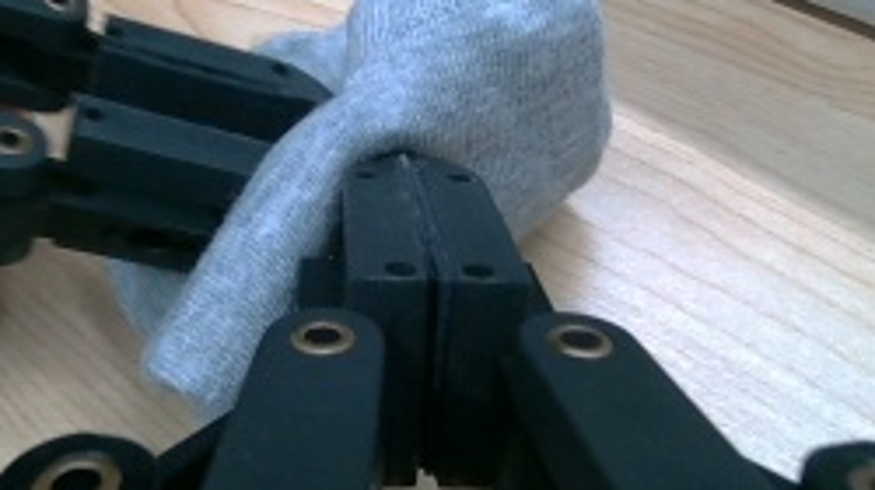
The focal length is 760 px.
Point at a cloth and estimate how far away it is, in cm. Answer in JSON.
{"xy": [460, 61], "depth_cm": 8.9}
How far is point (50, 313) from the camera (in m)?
0.15
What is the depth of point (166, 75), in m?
0.10
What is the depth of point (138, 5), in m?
0.20
